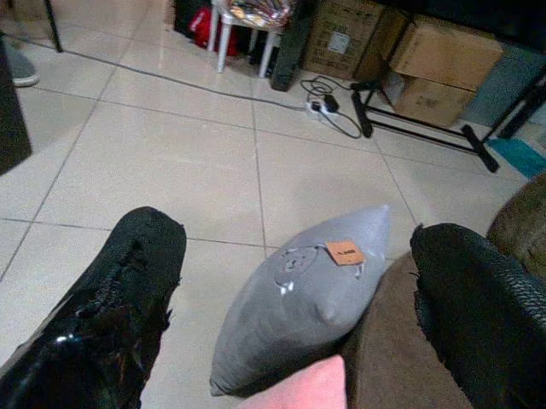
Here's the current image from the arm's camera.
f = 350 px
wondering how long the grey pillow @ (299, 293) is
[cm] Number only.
46.9
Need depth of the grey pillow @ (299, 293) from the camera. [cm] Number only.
44.5
